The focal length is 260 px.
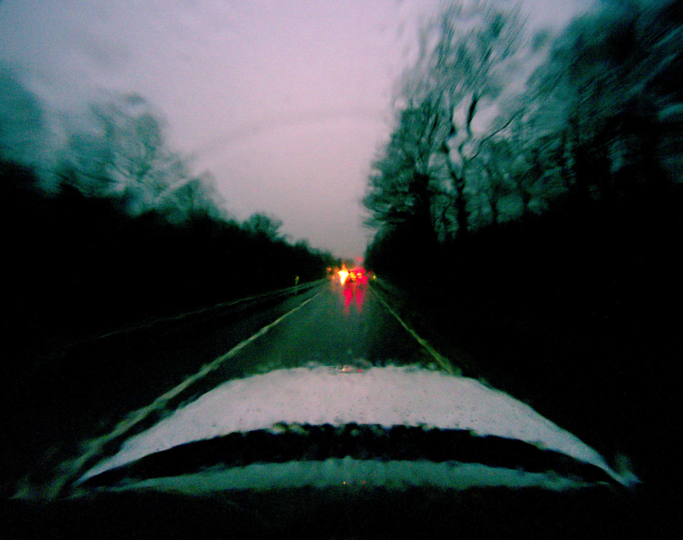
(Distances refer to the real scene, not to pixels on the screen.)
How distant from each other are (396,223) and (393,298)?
20347 mm

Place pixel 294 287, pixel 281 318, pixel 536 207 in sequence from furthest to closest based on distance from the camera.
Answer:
1. pixel 294 287
2. pixel 536 207
3. pixel 281 318

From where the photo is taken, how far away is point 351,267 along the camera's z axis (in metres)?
24.9

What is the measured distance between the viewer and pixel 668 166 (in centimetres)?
598

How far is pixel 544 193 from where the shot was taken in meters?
11.4

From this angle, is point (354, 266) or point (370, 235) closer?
point (354, 266)

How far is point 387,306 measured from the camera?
1081 cm

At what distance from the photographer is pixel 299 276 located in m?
30.4

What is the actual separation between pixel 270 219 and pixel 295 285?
14.0 metres

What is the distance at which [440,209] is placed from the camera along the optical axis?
2069 centimetres

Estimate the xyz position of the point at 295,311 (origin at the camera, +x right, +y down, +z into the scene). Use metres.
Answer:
(-1.95, 1.62, 9.74)

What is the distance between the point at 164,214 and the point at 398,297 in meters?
17.5

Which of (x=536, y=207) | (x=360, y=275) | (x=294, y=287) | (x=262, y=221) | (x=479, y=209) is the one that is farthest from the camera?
(x=262, y=221)

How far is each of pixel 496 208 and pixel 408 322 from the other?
928cm

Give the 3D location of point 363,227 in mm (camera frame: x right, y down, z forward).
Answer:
(2244, -5199, 33037)

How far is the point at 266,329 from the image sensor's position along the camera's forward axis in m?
6.77

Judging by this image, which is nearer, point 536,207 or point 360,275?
point 536,207

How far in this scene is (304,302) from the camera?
12.3 m

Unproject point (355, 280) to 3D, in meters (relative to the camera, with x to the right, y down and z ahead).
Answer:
(0.86, 1.11, 24.70)

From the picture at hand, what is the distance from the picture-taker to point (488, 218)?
17133 mm

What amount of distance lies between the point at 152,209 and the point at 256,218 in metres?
23.1

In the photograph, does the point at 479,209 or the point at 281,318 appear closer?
the point at 281,318

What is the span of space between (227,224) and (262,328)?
93.8ft
